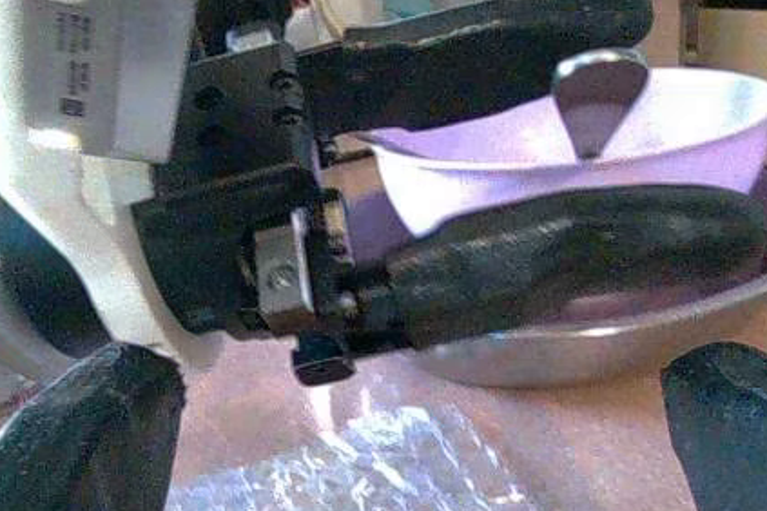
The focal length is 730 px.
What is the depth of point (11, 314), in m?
0.143
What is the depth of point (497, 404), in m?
0.228
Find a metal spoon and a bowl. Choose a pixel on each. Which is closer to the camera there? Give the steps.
Metal spoon: pixel (599, 86), depth: about 17.5 cm
Bowl: pixel (700, 149), depth: about 20.8 cm
Comparison: 17.5 < 20.8
Closer to the camera: metal spoon
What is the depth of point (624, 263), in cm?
12.5
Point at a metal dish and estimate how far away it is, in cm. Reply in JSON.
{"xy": [608, 337], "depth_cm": 19.6}
